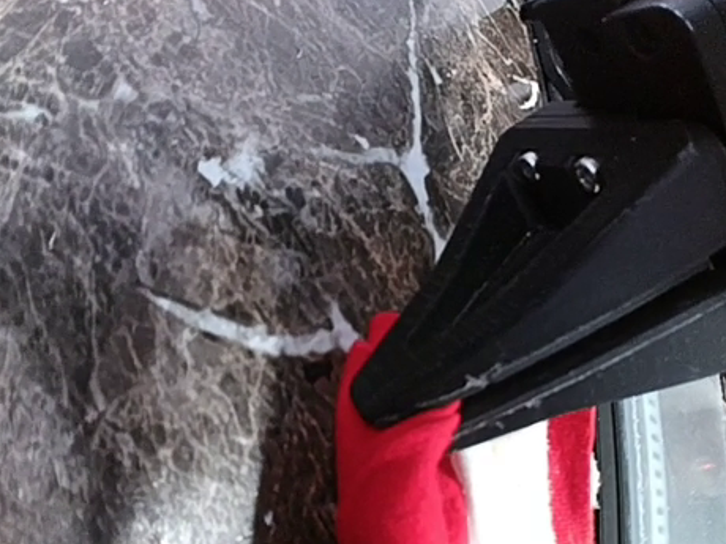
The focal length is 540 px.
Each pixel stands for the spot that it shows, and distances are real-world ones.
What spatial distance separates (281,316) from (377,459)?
36 mm

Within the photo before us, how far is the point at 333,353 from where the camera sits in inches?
4.62

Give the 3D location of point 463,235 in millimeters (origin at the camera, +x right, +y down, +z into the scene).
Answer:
(22, -8, 119)

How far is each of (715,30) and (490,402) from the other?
0.075 m

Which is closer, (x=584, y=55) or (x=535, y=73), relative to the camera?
(x=584, y=55)

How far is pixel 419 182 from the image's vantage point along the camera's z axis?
0.543 feet

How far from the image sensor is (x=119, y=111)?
0.311ft

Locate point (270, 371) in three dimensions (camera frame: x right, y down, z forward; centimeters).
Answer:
(-1.8, 1.9, 10.3)

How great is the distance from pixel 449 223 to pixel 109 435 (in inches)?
4.86

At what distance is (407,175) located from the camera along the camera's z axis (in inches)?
6.37

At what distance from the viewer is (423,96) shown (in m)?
0.187

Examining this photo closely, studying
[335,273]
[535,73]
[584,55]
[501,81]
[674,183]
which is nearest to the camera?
[674,183]

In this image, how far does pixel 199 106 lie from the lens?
0.361ft

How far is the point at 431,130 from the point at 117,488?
0.493 ft

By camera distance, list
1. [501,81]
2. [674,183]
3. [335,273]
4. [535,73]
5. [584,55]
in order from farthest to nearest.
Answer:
[535,73], [501,81], [335,273], [584,55], [674,183]

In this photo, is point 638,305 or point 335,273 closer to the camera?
point 638,305

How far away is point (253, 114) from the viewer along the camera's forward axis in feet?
0.400

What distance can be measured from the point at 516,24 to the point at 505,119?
0.130 metres

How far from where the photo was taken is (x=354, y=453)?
96mm

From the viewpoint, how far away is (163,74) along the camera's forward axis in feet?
0.345

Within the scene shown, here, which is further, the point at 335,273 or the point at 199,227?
the point at 335,273

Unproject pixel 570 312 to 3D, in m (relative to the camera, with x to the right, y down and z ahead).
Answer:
(0.034, 0.007, 0.085)

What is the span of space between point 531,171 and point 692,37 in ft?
0.172
